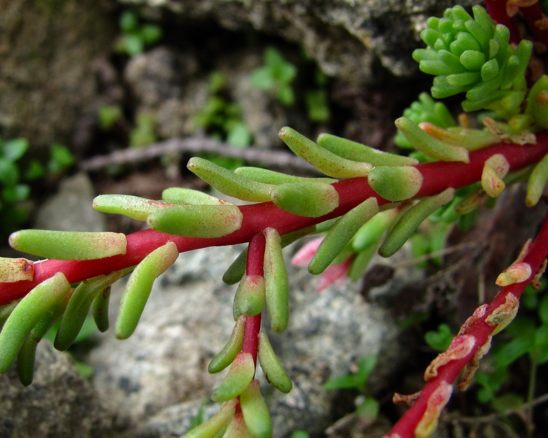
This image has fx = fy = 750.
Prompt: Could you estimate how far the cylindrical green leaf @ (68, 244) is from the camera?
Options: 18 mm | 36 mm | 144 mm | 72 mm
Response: 72 mm

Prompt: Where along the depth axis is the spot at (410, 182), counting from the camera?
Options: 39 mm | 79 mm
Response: 79 mm

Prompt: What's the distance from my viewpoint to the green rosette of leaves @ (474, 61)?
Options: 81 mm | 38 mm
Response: 81 mm

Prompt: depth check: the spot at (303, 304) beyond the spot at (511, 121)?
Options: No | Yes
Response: Yes

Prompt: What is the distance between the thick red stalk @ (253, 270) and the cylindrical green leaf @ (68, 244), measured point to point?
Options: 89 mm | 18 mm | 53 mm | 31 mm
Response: 18 mm

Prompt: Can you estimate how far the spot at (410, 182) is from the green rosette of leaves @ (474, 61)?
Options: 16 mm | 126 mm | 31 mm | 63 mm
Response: 16 mm

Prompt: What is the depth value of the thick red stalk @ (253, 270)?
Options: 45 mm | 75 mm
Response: 75 mm

